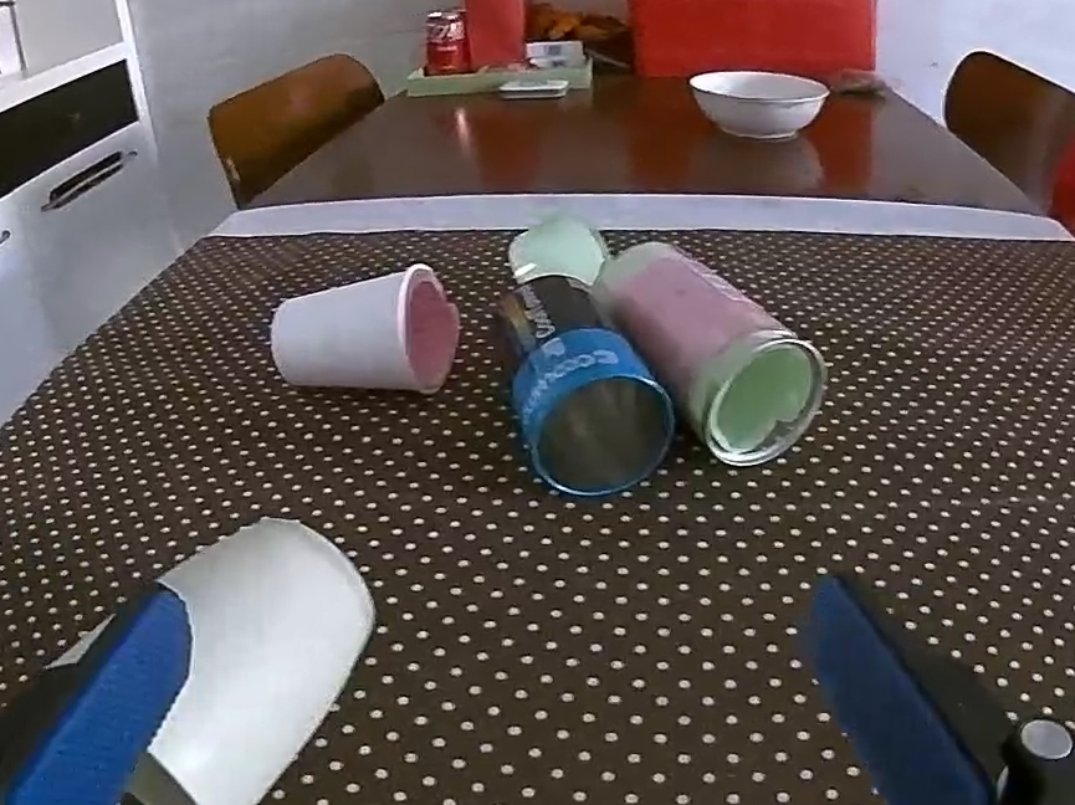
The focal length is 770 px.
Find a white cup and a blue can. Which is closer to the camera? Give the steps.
White cup: at (379, 332), depth ≈ 41.2 cm
Blue can: at (593, 410), depth ≈ 34.3 cm
Compare the depths: 34.3 < 41.2
Closer: blue can
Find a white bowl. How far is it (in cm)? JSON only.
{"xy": [745, 101], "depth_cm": 81.2}
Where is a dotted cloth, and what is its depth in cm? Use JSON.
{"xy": [579, 796], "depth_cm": 23.2}
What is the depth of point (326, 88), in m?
1.14
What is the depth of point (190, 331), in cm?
54.2
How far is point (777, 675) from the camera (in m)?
0.26
